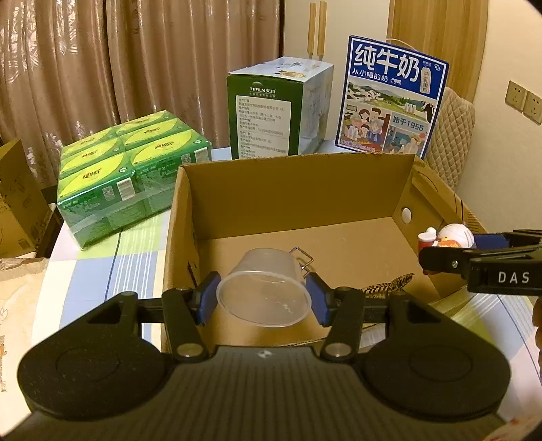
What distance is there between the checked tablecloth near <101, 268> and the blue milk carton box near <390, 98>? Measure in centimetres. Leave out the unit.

63.4

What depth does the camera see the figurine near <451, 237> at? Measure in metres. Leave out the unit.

0.175

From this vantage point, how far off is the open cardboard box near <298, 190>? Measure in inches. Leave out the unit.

12.9

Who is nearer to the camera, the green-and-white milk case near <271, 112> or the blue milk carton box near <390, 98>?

green-and-white milk case

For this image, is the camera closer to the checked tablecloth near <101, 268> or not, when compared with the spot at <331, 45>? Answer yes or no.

Yes

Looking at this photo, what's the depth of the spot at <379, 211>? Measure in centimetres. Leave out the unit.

39.2

